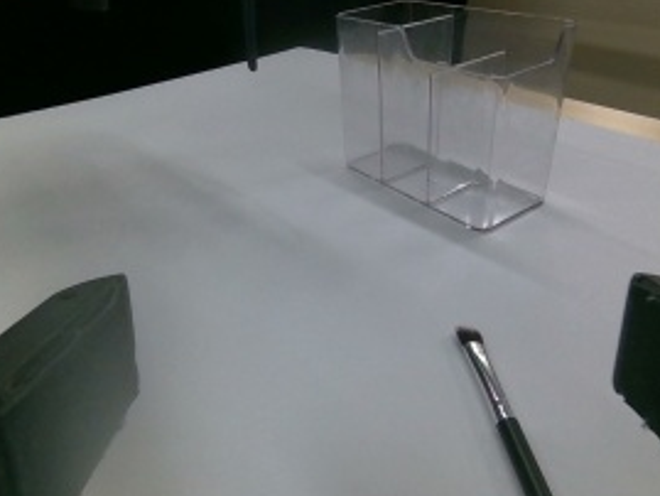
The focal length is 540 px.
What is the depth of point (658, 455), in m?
0.17
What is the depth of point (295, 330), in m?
0.24
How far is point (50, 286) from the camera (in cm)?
28.3
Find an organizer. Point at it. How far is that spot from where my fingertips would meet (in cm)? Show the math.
Where the fingertips would meet: at (369, 293), depth ≈ 11.2 cm
Organizer: at (452, 72), depth ≈ 25.9 cm
Ahead = object depth − fingertip depth = 25.9 − 11.2 = 14.7 cm
Right of the fingertips ≈ 5.2 cm
Down from the fingertips ≈ -9.9 cm
Total distance = √(ahead² + right² + down²) = √(14.7² + 5.2² + (-9.9)²) = 18.5 cm
